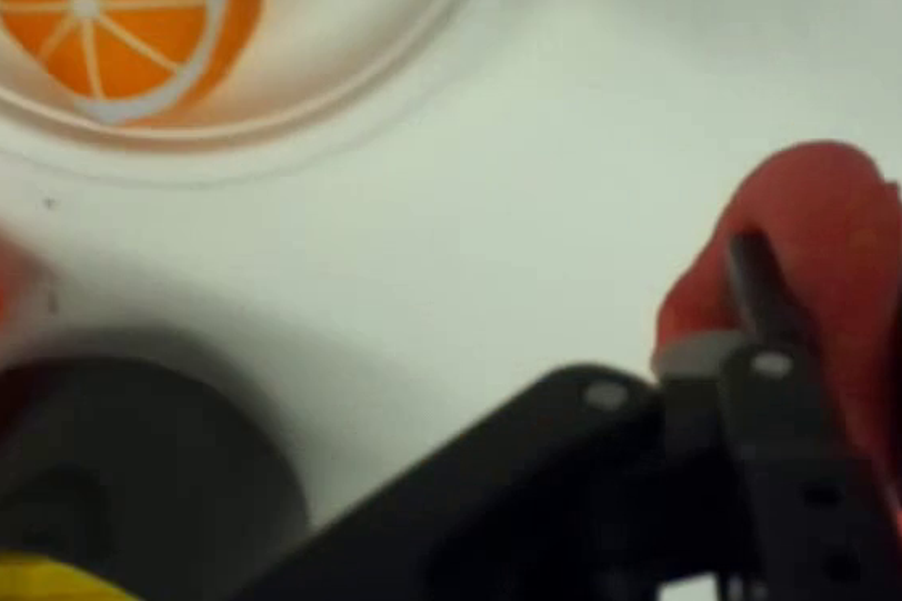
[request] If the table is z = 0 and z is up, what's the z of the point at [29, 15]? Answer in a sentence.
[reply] Its height is 49 millimeters.
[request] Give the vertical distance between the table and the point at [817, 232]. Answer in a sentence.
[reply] Its height is 136 millimeters.
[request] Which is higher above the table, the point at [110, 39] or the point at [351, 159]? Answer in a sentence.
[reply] It's the point at [110, 39].
